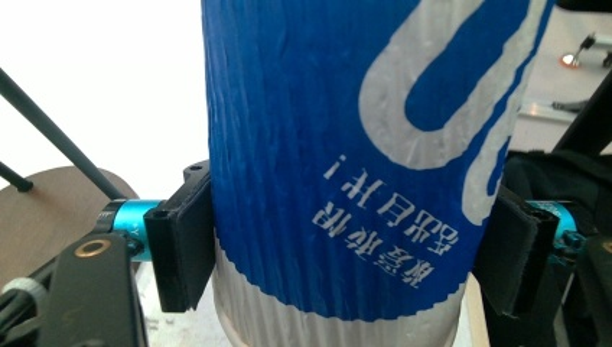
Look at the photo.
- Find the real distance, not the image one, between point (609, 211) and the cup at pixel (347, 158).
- roughly 35.1 cm
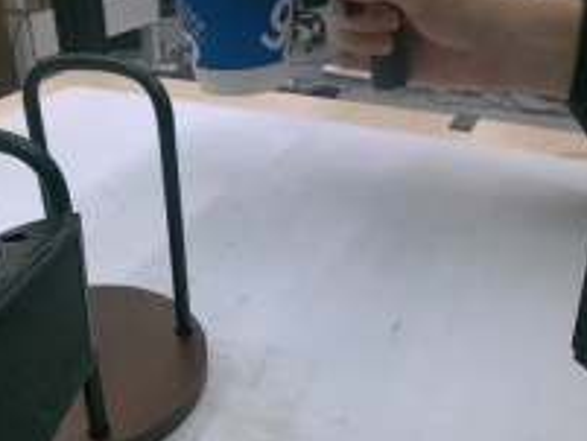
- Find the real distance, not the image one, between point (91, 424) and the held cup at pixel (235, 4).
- roughly 23.1 cm
